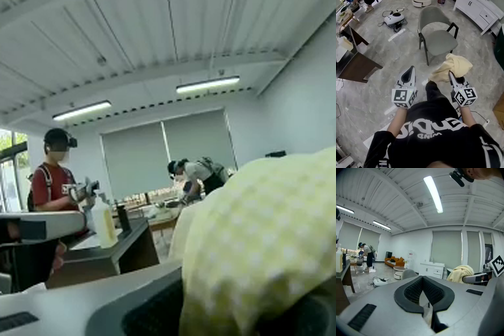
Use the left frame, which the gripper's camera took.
(1) If I'm looking through this camera, how far away is point (155, 148)?
Solution: 17.1ft.
(2) Work out which of point (88, 115) and point (105, 258) is closer to the camera.
Solution: Point (105, 258).
(3) Give me the range from the camera to point (169, 205).
Solution: 15.6ft.
(4) How far is point (180, 8) from where the picture was taken?
Solution: 6.3ft.
